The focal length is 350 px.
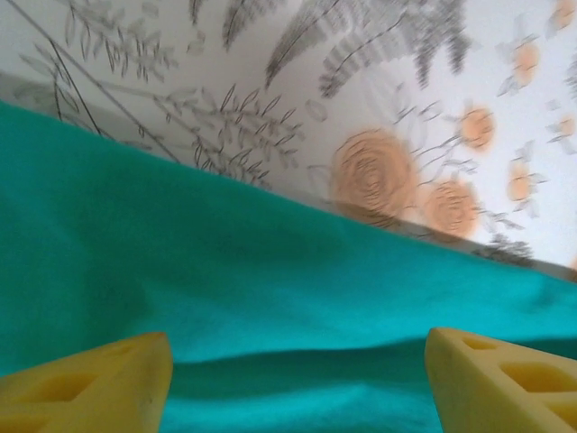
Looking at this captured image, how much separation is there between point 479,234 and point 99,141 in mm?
157

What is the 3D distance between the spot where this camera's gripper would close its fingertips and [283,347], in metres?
0.04

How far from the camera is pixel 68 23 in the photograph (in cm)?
10.3

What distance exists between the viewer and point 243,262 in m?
0.12

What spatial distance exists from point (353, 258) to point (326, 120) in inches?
2.09

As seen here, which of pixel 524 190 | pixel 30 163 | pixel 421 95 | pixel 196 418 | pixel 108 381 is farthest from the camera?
pixel 524 190

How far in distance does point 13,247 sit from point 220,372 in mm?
75

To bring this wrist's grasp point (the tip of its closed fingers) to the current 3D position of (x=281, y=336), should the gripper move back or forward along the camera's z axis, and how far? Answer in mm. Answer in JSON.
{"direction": "forward", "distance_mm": 36}

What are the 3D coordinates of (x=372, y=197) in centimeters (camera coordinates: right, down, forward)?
(3.2, -0.8, 14.1)

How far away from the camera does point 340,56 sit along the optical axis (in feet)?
0.43

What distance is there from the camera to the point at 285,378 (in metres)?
0.13

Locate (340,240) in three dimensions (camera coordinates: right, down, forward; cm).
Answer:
(1.8, 0.9, 13.2)

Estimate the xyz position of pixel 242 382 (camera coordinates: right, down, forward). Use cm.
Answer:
(-1.8, 5.9, 12.6)

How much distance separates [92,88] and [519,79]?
0.18 meters

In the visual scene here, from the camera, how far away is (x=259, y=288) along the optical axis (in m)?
0.12

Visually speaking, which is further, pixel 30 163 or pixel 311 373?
pixel 311 373

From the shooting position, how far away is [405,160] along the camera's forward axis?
0.14 metres

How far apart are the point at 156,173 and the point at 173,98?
26mm

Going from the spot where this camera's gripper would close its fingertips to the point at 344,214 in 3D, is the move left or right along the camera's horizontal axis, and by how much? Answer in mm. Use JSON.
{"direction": "right", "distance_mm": 19}

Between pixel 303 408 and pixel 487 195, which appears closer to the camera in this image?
pixel 303 408

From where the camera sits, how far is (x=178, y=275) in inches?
4.52

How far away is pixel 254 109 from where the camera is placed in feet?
0.40

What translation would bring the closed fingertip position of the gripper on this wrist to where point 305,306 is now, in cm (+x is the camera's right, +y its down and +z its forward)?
(0.3, -0.1, 3.6)

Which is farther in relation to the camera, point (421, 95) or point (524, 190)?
point (524, 190)

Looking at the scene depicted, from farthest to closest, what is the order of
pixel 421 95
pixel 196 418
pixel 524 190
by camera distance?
pixel 524 190 → pixel 421 95 → pixel 196 418

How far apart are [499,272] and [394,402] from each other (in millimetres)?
75

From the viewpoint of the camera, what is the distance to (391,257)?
5.50 inches
